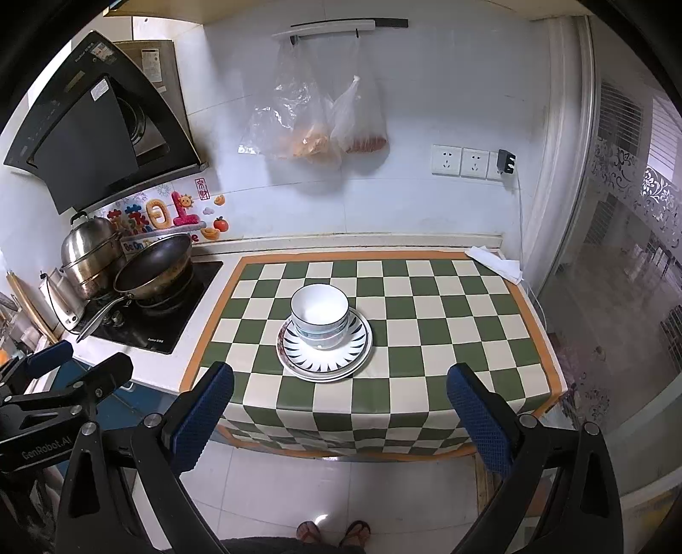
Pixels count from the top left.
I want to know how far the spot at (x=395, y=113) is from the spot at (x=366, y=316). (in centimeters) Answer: Straight line: 53.3cm.
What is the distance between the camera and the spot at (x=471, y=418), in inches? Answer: 3.3in, roughly.
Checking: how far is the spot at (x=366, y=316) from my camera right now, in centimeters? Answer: Roughly 63.2cm.
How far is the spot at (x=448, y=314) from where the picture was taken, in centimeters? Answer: Looks like 61.3cm.
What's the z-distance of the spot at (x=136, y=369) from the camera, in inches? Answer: It's about 21.1in away.
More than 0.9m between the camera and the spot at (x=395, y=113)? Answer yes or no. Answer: No.
